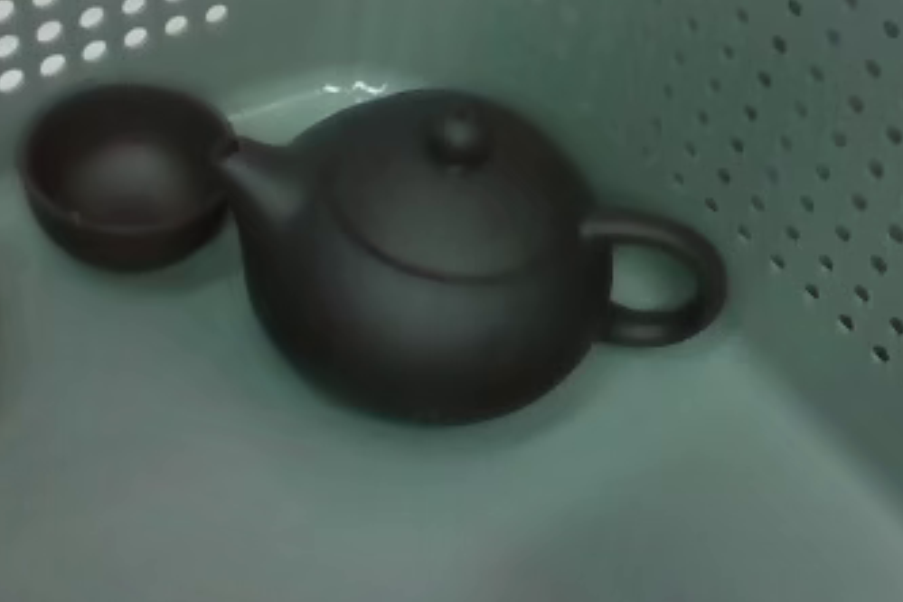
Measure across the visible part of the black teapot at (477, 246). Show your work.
Real size ~ 7.3 cm
Opposite edges: (433, 92), (523, 405)
Size in pixels = sqrt((523 - 433)**2 + (405 - 92)**2) = 326 px
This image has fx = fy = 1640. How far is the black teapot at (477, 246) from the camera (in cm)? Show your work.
Depth = focal length * real size / size in pixels = 1640 * 7.3 / 326 = 36.7 cm
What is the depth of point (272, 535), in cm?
34.3
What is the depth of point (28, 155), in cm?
37.2
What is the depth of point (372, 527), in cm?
34.8
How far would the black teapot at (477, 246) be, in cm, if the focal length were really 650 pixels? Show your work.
Depth = focal length * real size / size in pixels = 650 * 7.3 / 326 = 14.6 cm
